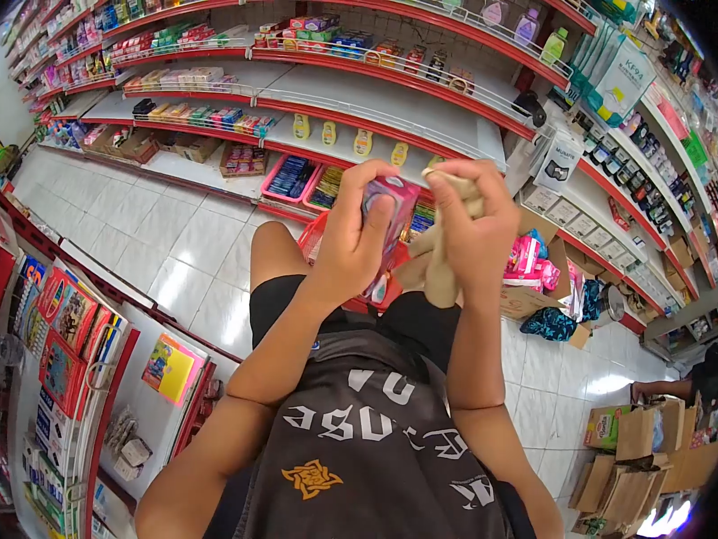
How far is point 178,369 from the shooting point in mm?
517

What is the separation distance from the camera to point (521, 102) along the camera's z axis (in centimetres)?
57.5

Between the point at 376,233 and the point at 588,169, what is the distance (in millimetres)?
1039

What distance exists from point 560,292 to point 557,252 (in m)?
0.196

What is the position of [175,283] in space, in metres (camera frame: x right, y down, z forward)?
(-0.799, 0.062, 1.013)

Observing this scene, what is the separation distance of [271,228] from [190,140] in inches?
40.77

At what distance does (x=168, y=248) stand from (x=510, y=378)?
175.1cm

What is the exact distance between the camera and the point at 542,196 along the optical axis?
0.964 metres

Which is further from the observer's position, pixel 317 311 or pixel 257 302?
pixel 257 302

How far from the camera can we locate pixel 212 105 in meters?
0.937

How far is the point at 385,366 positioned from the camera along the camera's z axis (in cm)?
40.6

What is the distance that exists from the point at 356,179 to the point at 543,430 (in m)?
1.495

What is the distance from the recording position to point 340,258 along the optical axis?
0.234 metres

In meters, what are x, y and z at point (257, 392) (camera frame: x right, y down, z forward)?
(-0.127, 0.158, 0.309)

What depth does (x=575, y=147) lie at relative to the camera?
636mm

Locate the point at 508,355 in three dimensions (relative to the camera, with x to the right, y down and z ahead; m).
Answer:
(0.737, 0.414, 1.151)

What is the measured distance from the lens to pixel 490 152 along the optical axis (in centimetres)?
77.5

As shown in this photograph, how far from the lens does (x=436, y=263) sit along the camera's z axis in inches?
10.28

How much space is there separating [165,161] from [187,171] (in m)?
0.224
